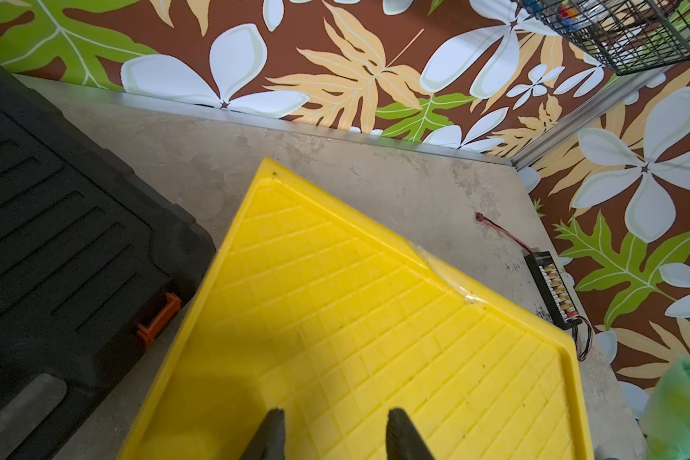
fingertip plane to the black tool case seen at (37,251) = 0.116 metres
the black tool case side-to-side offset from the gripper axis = left: 0.190 metres
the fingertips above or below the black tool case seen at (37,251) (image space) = below
